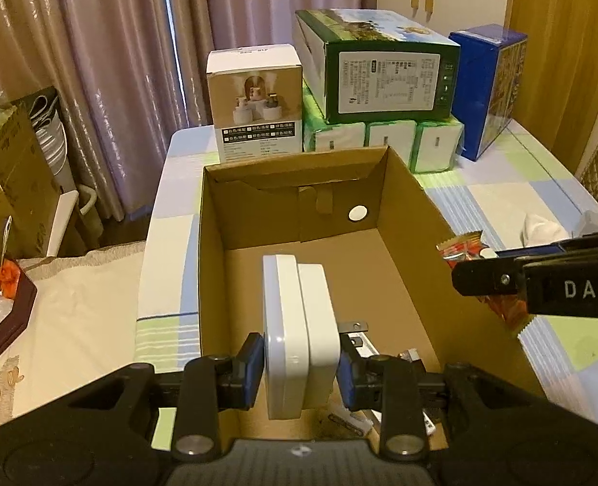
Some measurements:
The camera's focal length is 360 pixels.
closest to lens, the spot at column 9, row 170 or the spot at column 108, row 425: The spot at column 108, row 425.
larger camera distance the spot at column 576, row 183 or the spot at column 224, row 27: The spot at column 224, row 27.
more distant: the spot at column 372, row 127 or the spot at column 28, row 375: The spot at column 28, row 375.
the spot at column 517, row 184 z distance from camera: 563 mm.
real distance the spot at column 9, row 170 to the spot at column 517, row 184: 1257 mm.
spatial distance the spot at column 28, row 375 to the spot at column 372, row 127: 855 mm.
